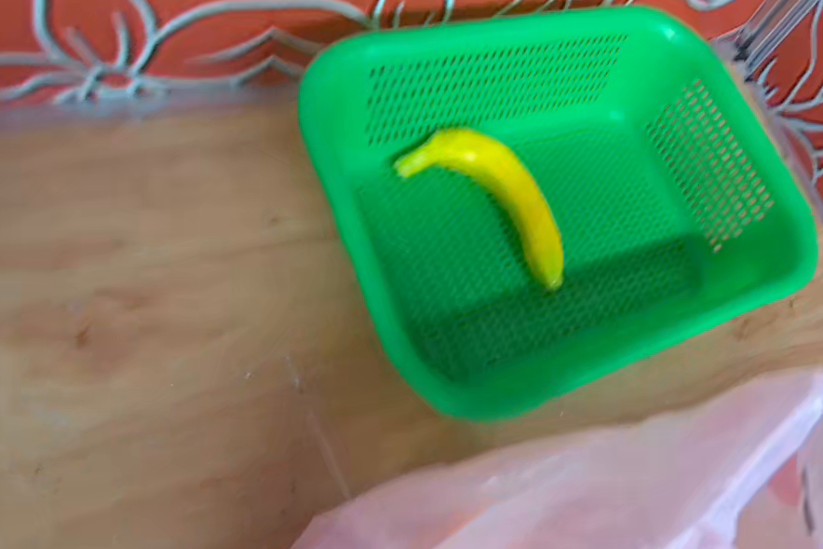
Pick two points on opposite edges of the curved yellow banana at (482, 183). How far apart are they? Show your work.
True span ≈ 13.4 cm
Edge pixels: (427, 140), (561, 245)
Span in pixels = sqrt((561 - 427)^2 + (245 - 140)^2) = 170 px
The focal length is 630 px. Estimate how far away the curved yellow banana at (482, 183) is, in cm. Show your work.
Depth = focal length * true span / span in pixels = 630 * 13.4 / 170 = 49.7 cm
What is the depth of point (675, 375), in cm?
52.9
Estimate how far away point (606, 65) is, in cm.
56.5
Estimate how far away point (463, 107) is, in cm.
52.0
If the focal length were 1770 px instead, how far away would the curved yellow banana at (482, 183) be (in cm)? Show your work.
Depth = focal length * true span / span in pixels = 1770 * 13.4 / 170 = 139.5 cm
